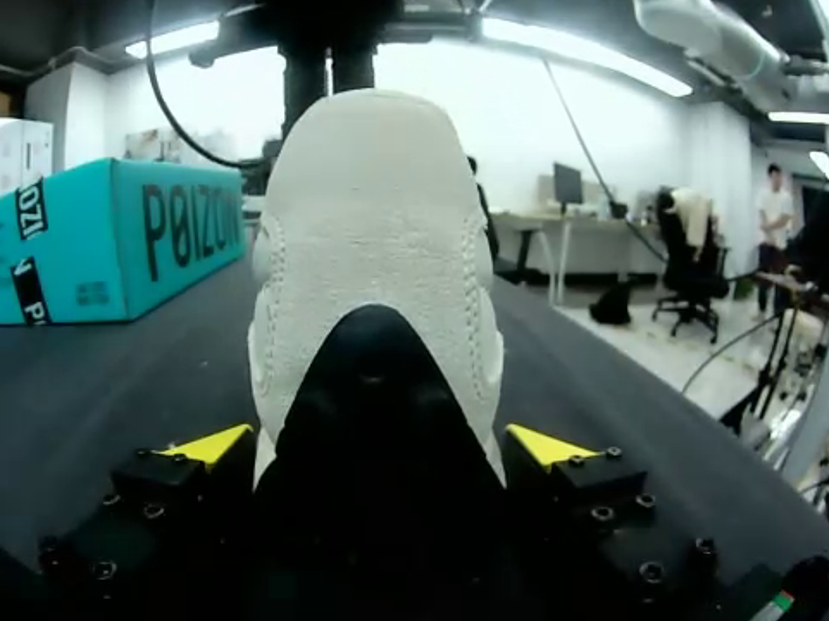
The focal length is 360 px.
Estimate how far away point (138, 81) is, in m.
2.60
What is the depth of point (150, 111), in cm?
270.5
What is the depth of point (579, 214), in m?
2.96
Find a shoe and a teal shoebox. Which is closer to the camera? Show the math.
Shoe: pixel (373, 218), depth ≈ 8.7 cm
Teal shoebox: pixel (97, 242), depth ≈ 26.0 cm
Depths: 8.7 < 26.0
Answer: shoe
